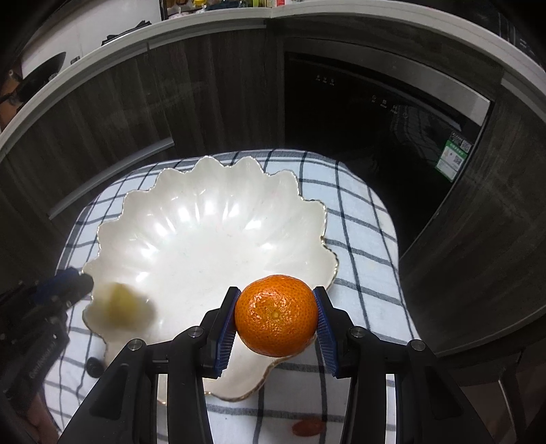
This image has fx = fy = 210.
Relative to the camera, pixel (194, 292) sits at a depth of 9 inches.
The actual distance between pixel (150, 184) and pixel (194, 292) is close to 10 inches.
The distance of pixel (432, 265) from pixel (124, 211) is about 24 inches.
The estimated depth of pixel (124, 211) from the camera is 9 inches.
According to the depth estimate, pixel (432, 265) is 15 inches from the camera.
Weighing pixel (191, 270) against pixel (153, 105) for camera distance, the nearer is pixel (191, 270).
